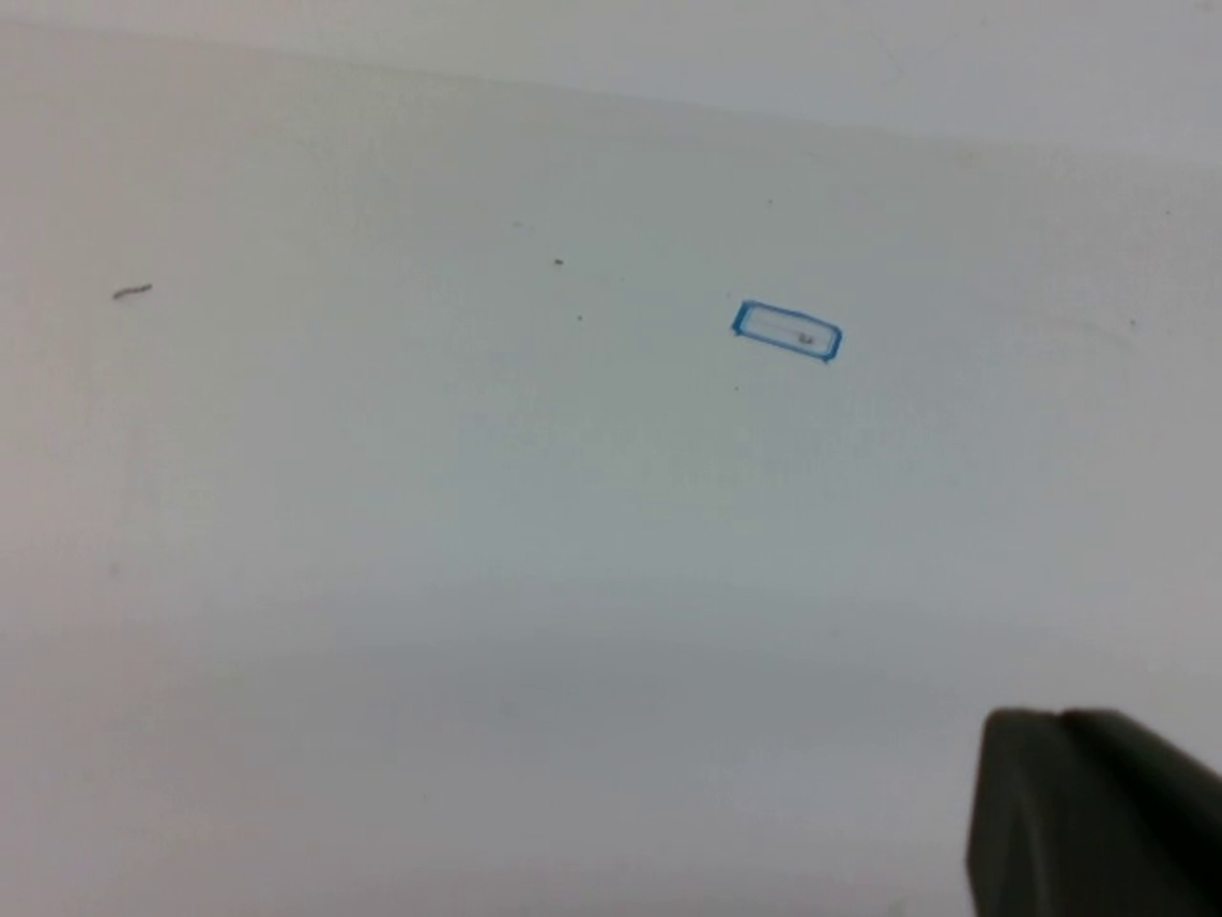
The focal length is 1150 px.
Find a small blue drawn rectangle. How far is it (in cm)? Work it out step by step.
Pixel: (785, 331)
Edge pixels: (737, 314), (840, 346)
Size in the image = √((840 - 737)² + (346 - 314)²) = 108 px
Physical size ≈ 3.9 cm
Distance = focal length × physical size / size in the image = 1150 × 3.9 / 108 = 41.5 cm
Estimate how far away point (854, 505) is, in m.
0.36
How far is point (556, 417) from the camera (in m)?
0.37
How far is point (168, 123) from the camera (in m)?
0.46
